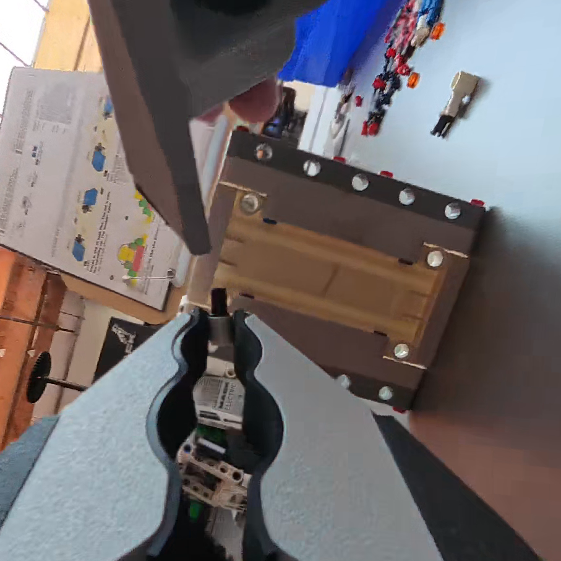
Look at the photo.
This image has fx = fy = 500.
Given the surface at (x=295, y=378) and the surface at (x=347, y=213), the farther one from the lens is the surface at (x=347, y=213).
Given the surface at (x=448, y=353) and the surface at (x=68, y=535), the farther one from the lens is the surface at (x=448, y=353).
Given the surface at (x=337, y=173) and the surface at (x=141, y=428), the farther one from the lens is the surface at (x=337, y=173).
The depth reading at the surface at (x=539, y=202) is 15.5 centimeters.
